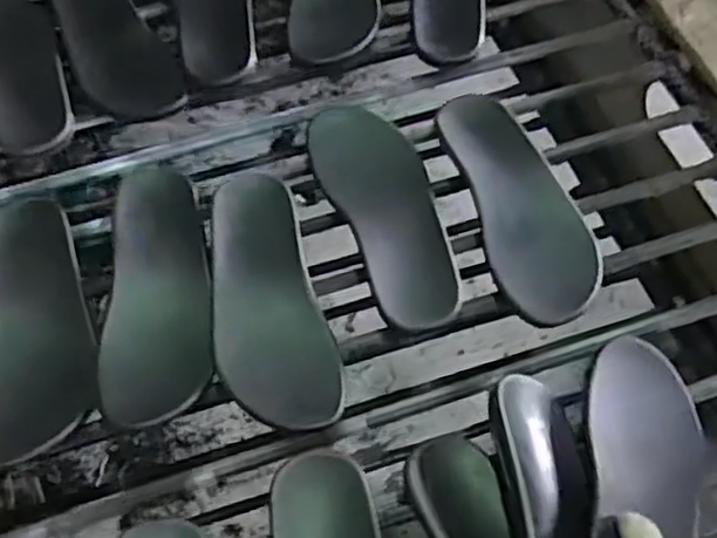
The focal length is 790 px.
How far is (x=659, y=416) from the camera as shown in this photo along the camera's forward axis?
1.877 feet

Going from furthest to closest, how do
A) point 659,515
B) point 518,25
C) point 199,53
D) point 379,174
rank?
point 518,25, point 199,53, point 379,174, point 659,515

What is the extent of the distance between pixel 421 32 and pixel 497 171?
0.637ft

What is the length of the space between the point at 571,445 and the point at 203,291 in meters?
0.315

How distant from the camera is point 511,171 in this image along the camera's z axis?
69.8 centimetres

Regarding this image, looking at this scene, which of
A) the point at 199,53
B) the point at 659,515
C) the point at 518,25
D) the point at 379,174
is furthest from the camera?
the point at 518,25

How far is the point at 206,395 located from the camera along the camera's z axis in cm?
62.6

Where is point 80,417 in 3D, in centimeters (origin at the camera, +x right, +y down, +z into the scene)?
(-20.9, 11.4, 60.2)

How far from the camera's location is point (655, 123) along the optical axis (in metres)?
0.777

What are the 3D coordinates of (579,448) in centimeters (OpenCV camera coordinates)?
(16.5, 13.4, 57.1)

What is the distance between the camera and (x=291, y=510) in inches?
20.34

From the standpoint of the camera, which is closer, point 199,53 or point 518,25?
point 199,53

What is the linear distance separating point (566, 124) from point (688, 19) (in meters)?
0.361

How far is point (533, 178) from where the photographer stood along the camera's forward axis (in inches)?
27.49

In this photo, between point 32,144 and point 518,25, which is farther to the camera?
point 518,25

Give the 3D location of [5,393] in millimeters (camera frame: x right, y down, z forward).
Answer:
(-271, 98, 616)

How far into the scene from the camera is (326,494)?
519 millimetres

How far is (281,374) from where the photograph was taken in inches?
23.97

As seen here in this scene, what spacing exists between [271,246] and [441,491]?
0.824 feet

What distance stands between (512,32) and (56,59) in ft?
2.179

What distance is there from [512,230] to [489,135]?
4.01 inches

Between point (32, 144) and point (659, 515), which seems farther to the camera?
point (32, 144)

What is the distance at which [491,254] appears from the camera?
2.160ft
